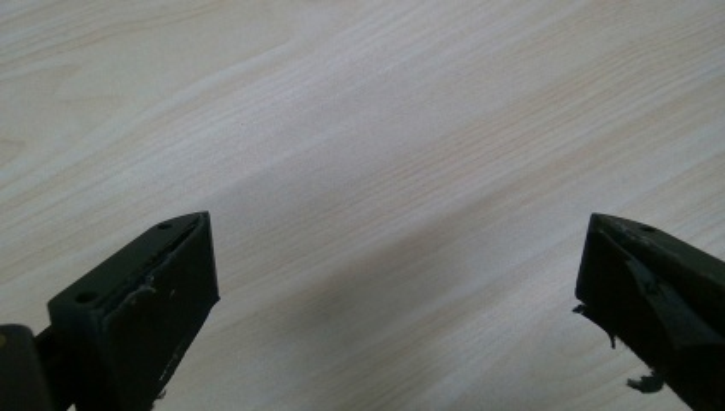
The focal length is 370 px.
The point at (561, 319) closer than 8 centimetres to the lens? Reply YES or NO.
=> NO
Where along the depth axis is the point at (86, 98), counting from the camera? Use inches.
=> I'd estimate 5.8 inches.
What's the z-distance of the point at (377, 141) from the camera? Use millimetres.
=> Roughly 147 millimetres from the viewpoint.
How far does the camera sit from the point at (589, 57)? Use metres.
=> About 0.156 metres.
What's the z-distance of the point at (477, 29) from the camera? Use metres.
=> Estimated at 0.157 metres.
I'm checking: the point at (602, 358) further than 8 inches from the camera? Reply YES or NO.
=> NO
